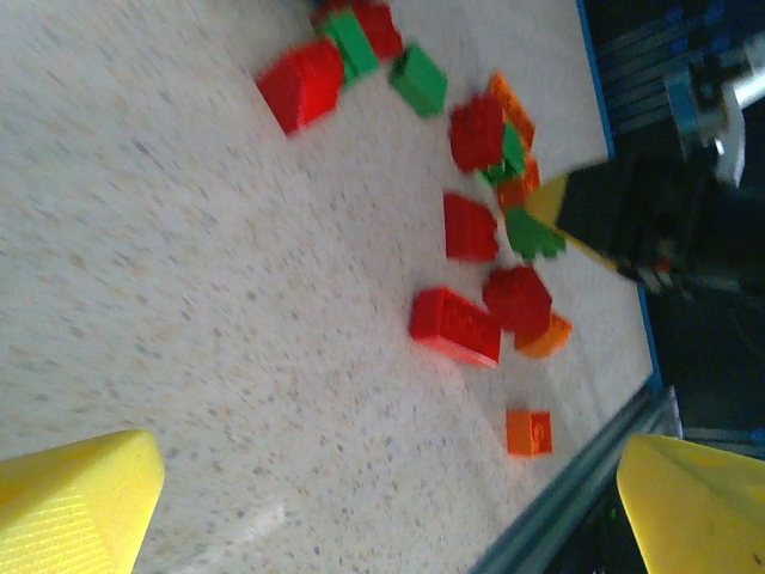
Trimming the image from the top edge downward, which of the small orange brick at (528, 432) or the long red brick at (456, 324) stays visible longer? -> the small orange brick
If only the gripper can be moved, which way, left or right, should it go in the camera image to line up with the small orange brick at (528, 432)? -> right
